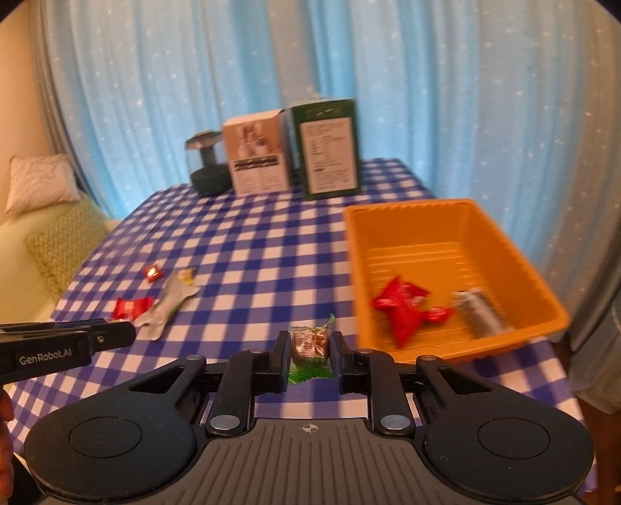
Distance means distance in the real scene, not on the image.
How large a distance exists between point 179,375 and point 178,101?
3.680 ft

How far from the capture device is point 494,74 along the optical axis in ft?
1.80

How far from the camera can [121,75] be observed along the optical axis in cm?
80.1

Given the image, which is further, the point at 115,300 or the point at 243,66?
the point at 243,66

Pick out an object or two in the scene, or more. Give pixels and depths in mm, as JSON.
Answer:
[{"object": "green-wrapped candy", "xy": [309, 346], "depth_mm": 129}, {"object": "small red candy", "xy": [438, 313], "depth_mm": 299}, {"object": "red packet", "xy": [399, 307], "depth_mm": 288}, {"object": "silver packet", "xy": [479, 310], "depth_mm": 284}, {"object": "orange bin", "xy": [438, 217], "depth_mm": 414}]

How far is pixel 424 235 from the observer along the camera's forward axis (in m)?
0.43

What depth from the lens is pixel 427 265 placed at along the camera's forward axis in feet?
1.30

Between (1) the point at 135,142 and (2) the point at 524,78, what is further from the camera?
(1) the point at 135,142

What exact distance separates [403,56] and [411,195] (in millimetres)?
422

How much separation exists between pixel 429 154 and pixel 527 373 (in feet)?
2.53

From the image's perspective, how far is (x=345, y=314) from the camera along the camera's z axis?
0.35 m

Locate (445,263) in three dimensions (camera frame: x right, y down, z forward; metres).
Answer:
(0.199, -0.007, 0.393)

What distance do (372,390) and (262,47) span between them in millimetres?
1022

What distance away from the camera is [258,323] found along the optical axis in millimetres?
356

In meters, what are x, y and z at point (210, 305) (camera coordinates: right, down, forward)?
(-0.140, 0.052, 0.391)

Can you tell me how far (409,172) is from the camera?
2.233 feet

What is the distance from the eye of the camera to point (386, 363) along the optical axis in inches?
3.39

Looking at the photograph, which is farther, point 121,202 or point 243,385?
point 121,202
